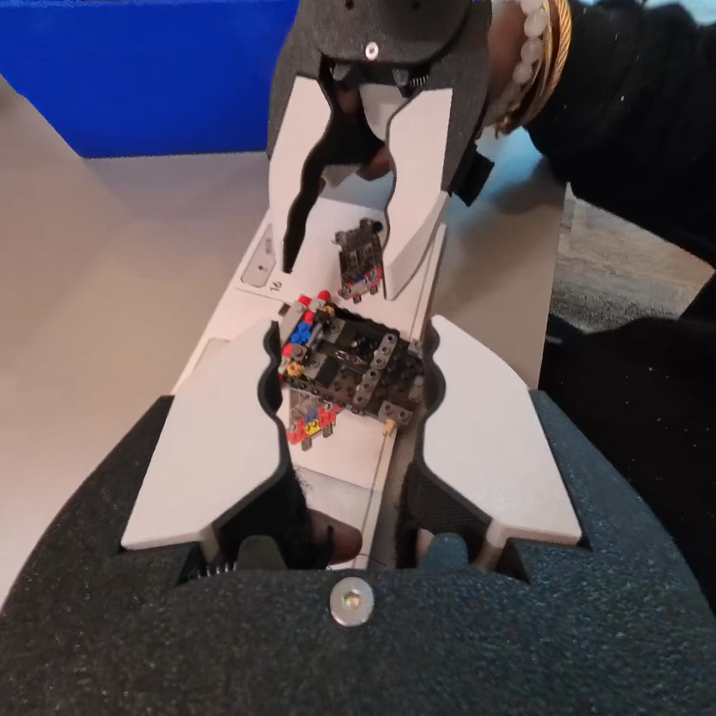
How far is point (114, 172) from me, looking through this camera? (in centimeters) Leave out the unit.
28

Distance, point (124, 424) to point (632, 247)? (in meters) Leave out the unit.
1.44

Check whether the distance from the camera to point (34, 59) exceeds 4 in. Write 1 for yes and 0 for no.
1

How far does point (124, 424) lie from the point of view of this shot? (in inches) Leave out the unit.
8

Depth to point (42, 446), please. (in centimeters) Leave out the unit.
19

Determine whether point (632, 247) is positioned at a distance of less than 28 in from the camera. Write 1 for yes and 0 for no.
0

